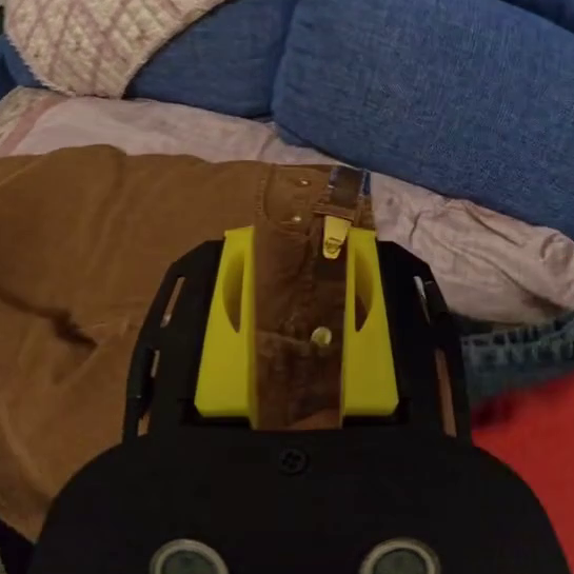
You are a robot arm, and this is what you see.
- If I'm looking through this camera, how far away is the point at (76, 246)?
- approx. 62.3 cm
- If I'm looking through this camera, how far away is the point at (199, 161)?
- approx. 73.1 cm
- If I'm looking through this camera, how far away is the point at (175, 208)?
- approx. 67.7 cm
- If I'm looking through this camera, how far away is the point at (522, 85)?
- approx. 41.1 cm
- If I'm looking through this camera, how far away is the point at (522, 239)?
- approx. 63.0 cm
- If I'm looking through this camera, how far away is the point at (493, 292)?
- approx. 61.2 cm
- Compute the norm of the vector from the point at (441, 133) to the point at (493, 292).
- approx. 40.3 cm
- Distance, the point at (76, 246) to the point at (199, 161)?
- approx. 38.8 cm
